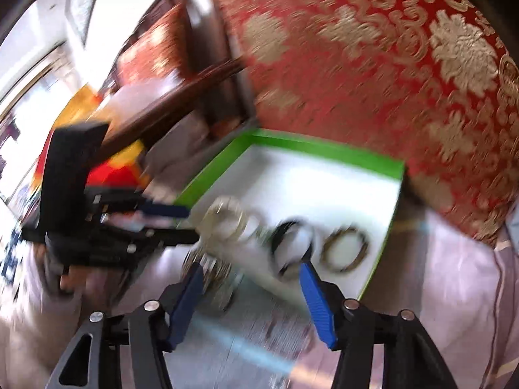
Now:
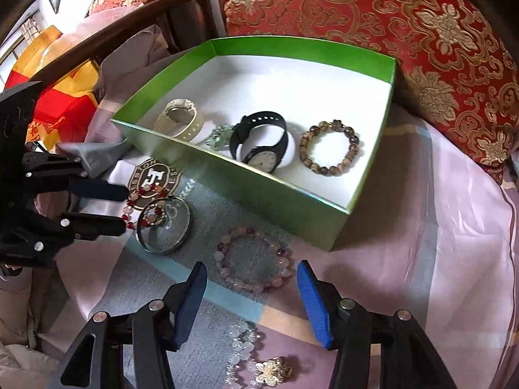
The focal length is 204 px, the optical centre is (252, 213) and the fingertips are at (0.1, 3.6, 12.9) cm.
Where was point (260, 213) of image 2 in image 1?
[293, 306]
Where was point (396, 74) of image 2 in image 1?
[404, 176]
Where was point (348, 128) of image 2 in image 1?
[362, 230]
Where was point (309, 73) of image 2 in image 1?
[333, 173]
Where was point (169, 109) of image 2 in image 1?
[217, 207]
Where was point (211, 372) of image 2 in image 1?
out of view
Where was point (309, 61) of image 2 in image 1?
[332, 160]
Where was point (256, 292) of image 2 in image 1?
[288, 356]
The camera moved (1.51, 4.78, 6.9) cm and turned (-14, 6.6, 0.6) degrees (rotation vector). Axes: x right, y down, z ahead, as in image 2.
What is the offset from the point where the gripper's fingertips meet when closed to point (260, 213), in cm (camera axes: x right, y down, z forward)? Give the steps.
Match in image 1: (293, 306)
Lens distortion: too large to triangulate
Depth ~ 15.7 cm
Right of the camera = (x - centre x) * depth / focal length = (260 - 252) * 15.7 / 204 = 0.6 cm
Down from the camera = (y - centre y) * depth / focal length = (213 - 213) * 15.7 / 204 = 0.0 cm
Offset = (right, down, depth) - fingertips = (0.6, 0.0, 15.7) - (0.1, 3.6, 12.9) = (0.5, -3.6, 2.8) cm
Is that point where the fingertips would close? no
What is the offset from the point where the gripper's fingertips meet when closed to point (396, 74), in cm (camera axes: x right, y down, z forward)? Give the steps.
Match in image 1: (404, 176)
Lens distortion: too large to triangulate
Depth ~ 13.6 cm
Right of the camera ~ 15.3 cm
Down from the camera ~ -14.8 cm
Offset = (right, down, depth) - fingertips = (15.3, -14.8, 13.6) - (0.1, 3.6, 12.9) = (15.2, -18.4, 0.7) cm
Is that point where the fingertips would close? no
